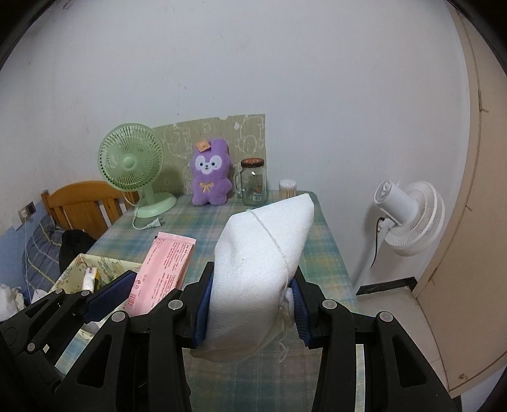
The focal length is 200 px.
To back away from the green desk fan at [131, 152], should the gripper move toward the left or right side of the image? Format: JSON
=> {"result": "right"}
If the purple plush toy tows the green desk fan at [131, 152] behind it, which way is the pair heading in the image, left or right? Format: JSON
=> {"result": "right"}
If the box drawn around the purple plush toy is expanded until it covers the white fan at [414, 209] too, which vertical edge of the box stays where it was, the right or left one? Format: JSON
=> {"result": "left"}
